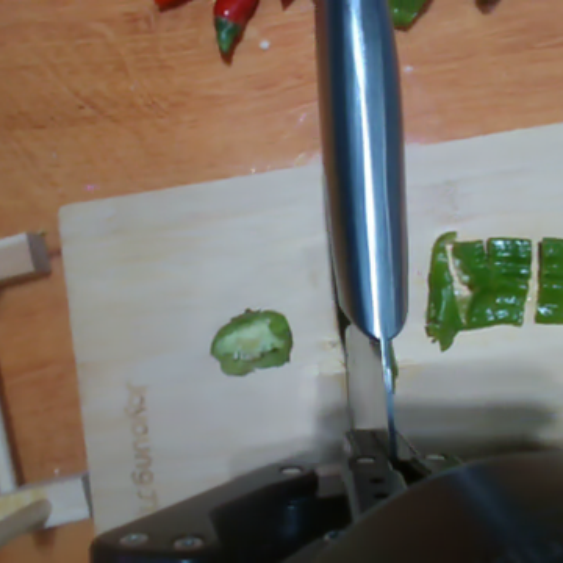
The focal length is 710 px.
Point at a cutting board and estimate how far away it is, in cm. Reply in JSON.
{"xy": [186, 255], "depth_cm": 31.9}
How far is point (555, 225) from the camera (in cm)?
29.8
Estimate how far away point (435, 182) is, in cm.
30.6
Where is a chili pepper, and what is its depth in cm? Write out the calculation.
Pixel: (559, 302)
Opposite edges: (558, 322), (562, 239)
Apparent size = sqrt((562 - 558)^2 + (322 - 239)^2) = 83 px
Physical size: about 3.5 cm
Depth = focal length * physical size / apparent size = 710 * 3.5 / 83 = 29.9 cm
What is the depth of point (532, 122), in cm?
31.7
